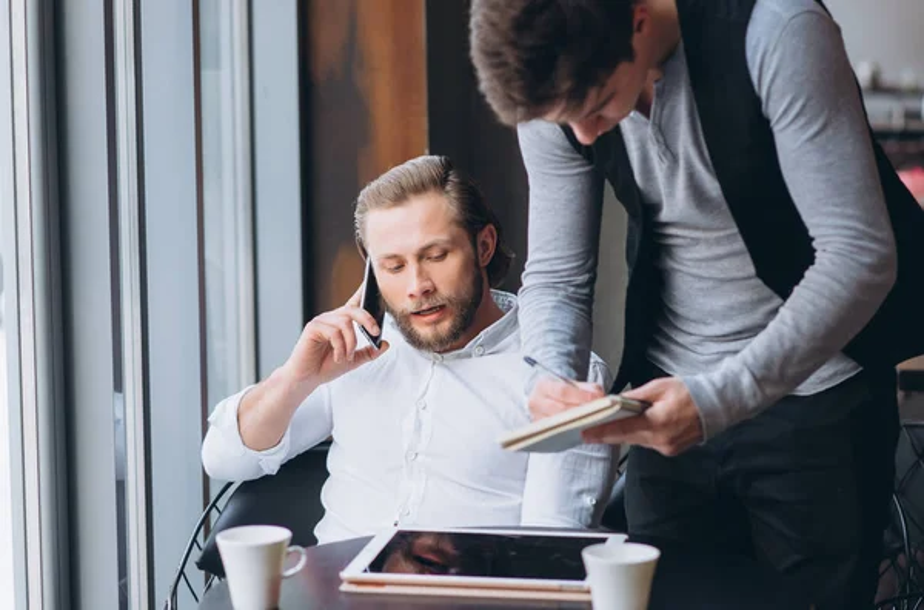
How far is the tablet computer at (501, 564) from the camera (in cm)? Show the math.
Endpoints: (343, 568), (587, 577)
Actual size ≈ 28.7 cm
Apparent size = √((587 - 343)² + (577 - 568)²) = 244 px
Focal length ≈ 2100 px
Depth = focal length × actual size / apparent size = 2100 × 28.7 / 244 = 247.0 cm
